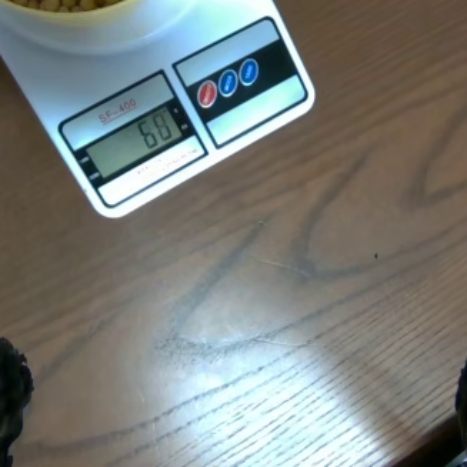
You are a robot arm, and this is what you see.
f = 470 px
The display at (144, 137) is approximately 2.0cm in width.
